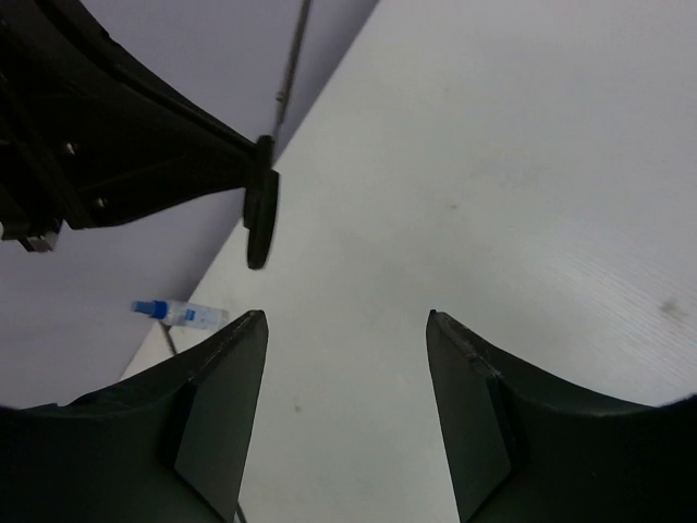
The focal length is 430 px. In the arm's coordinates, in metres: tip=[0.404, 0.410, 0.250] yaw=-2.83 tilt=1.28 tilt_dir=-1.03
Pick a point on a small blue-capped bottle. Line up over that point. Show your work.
Small blue-capped bottle: pixel (174, 314)
Going straight down, the gripper lands at: (538, 373)
Gap right in the picture ≈ -0.403 m
Gap up in the picture ≈ 0.090 m
Picture right, in the arm's axes = (cos(yaw), sin(yaw)) = (cos(-2.83), sin(-2.83)) = (-0.952, -0.307)
Picture up, in the arm's axes = (-sin(yaw), cos(yaw)) = (0.307, -0.952)
Move = gap right × picture right + gap up × picture up = -0.403 × (-0.952, -0.307) + 0.090 × (0.307, -0.952) = (0.411, 0.038) m
New position = tip + move = (0.404, 0.410) + (0.411, 0.038) = (0.815, 0.448) m
Length of the move = √(0.411² + 0.038²) = 0.413 m
Already lined up (within 0.02 m)? 0.413 ≥ 0.02, so no
